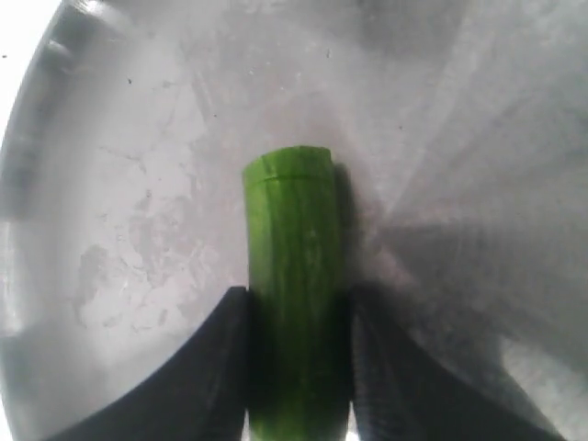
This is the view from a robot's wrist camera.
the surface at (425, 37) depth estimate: 4.7 in
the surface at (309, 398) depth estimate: 3.9 in
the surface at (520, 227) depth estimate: 4.2 in
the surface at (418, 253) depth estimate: 4.3 in
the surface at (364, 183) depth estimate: 4.6 in
